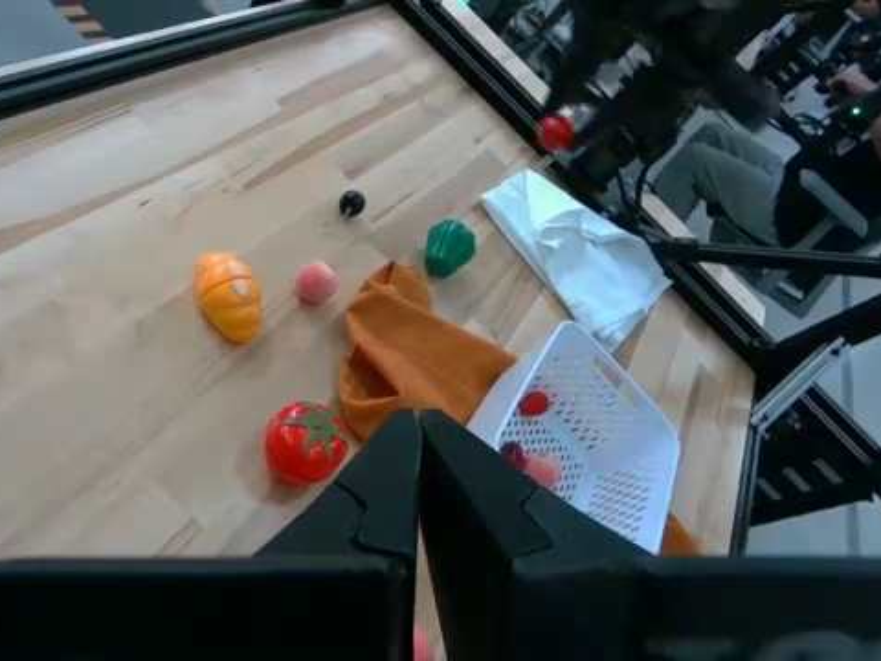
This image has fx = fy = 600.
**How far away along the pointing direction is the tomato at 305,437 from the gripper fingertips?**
About 23.5 cm

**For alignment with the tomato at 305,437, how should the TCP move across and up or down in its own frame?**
Left 5.3 cm, down 13.4 cm

